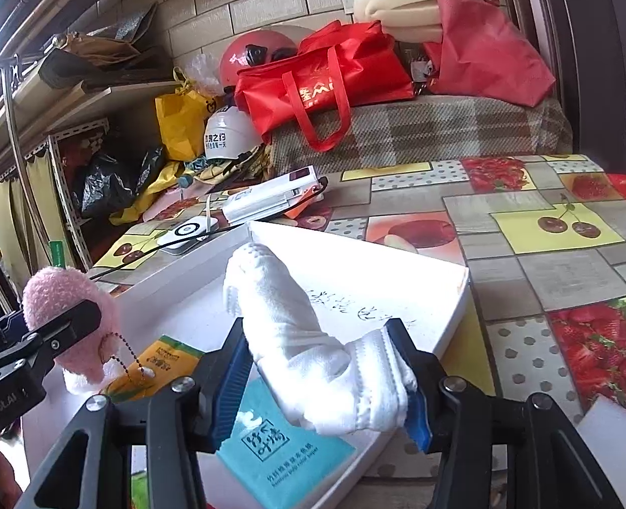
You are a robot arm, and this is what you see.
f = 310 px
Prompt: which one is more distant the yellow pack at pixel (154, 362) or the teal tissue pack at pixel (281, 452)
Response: yellow pack

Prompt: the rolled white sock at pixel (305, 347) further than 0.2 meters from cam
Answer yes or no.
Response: no

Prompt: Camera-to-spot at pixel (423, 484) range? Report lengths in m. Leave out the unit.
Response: 0.115

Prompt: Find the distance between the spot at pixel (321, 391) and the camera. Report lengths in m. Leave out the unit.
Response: 0.087

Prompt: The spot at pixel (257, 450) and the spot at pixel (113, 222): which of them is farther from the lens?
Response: spot at pixel (113, 222)

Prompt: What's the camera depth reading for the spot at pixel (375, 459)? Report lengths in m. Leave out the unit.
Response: 0.135

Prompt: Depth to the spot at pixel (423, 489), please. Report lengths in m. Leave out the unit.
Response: 0.113

